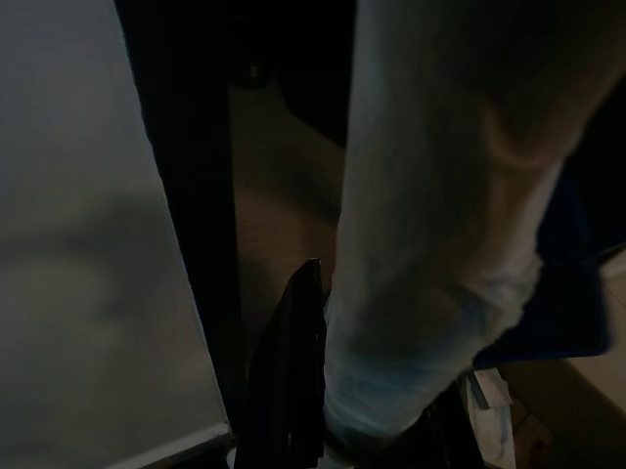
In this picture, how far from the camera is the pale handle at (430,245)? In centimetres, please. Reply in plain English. The depth of the pale handle at (430,245) is 4.8 cm.
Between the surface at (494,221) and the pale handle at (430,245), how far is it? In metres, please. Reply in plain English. Measured in 3D, the distance from the pale handle at (430,245) to the surface at (494,221) is 0.008 m.
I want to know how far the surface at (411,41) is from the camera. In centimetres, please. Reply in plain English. Relative to the camera, the surface at (411,41) sits at a depth of 4.1 cm.
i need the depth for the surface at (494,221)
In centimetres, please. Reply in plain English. Along the camera's viewing axis, the surface at (494,221) is 4.5 cm out.
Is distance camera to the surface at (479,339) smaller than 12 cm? yes
